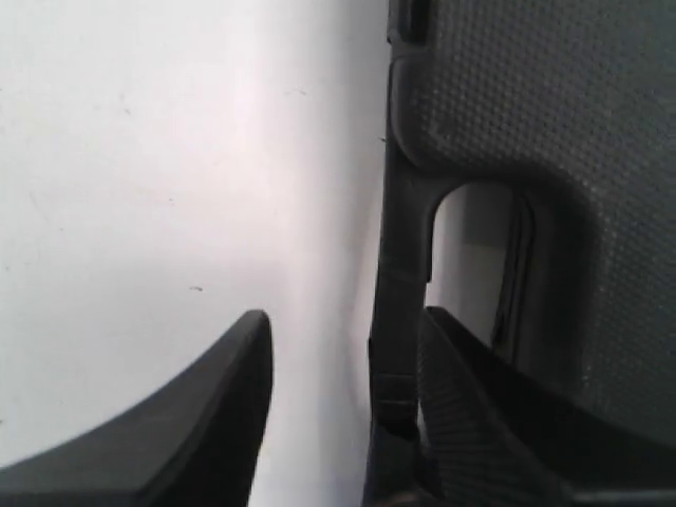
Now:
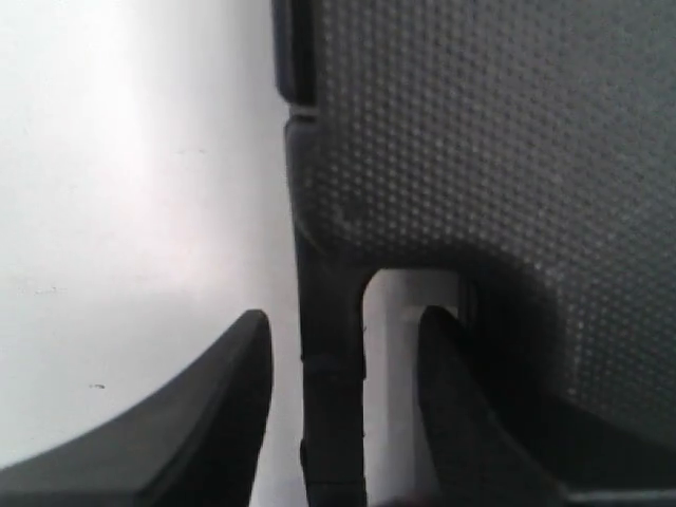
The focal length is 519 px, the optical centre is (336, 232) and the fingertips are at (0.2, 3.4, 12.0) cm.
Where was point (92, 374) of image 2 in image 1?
[192, 278]
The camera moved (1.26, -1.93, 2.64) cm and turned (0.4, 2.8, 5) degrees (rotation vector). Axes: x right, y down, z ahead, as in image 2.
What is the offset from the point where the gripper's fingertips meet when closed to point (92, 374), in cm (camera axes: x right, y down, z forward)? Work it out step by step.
In image 1: (192, 278)
Lens distortion: small
Corrected for the turn = (192, 278) rotated by (-0.4, -2.8, -5) degrees = (169, 296)
Parallax in y = 296 - 374 = -78 px
Pixels from centre = 296 - 232 = 64 px
Depth = (focal length · move down - pixels from centre · move ahead) / parallax = (519 · (-1.93) - 64 · 2.64) / (-78) = (-1001.67 - 168.96) / (-78) = -1170.63 / (-78) = 15.0 cm
Right of the camera = (x - centre x) · depth / focal length = (92 - 336) · 15.0 / 519 = -7.1 cm
Down from the camera = (y - centre y) · depth / focal length = (374 - 232) · 15.0 / 519 = 4.1 cm
From the fingertips = (right, down, depth) - fingertips = (-7.1, 4.1, 15.0) - (0.2, 3.4, 12.0) = (-7.3, 0.7, 3.0) cm
Is that point where the fingertips would close? no
